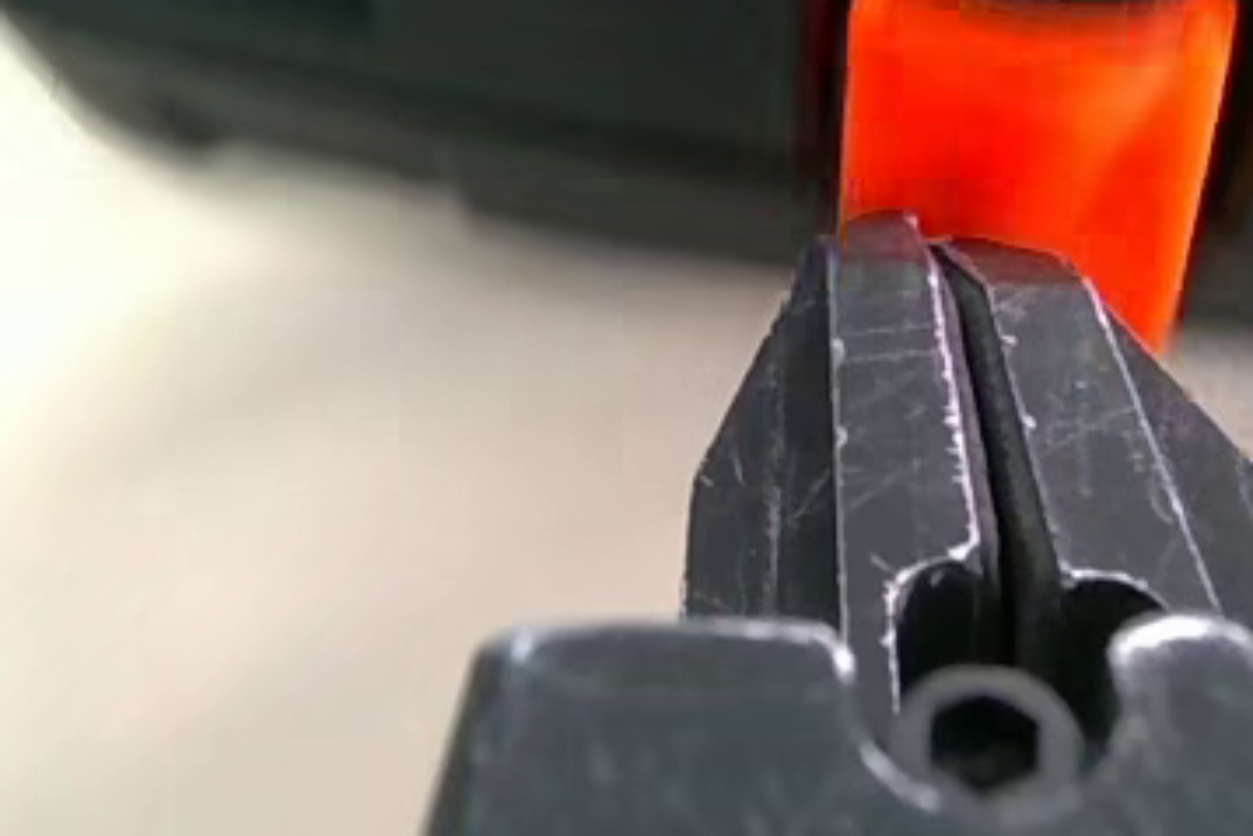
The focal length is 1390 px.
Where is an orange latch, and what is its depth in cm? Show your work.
Position in the image: (1023, 120)
Edge pixels: (845, 88), (1209, 161)
Size in pixels = sqrt((1209 - 845)^2 + (161 - 88)^2) = 371 px
Physical size: about 2.8 cm
Depth = focal length * physical size / size in pixels = 1390 * 2.8 / 371 = 10.5 cm
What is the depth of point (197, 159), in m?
0.16
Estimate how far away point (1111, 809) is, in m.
0.05
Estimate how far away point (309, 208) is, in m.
0.16
